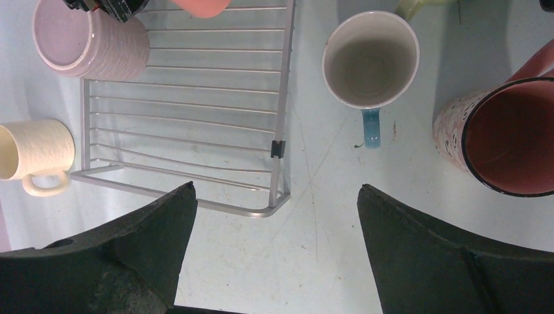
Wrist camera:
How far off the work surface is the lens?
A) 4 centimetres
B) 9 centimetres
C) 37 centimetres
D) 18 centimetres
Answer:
C)
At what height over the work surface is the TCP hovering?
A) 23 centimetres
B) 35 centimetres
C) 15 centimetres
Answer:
A)
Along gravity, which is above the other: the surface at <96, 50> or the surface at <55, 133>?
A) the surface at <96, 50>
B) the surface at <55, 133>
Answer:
A)
